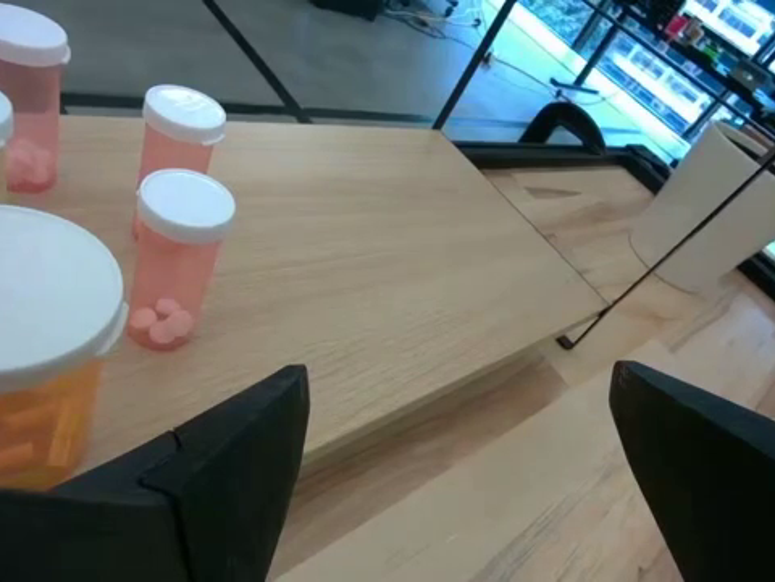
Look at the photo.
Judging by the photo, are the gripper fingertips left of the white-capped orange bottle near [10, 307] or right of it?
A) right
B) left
A) right
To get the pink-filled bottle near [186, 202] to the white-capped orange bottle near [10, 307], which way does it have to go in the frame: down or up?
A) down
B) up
A) down
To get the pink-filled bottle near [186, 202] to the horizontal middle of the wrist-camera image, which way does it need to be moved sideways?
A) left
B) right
B) right
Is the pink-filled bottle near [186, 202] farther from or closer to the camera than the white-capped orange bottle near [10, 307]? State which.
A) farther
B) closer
A) farther
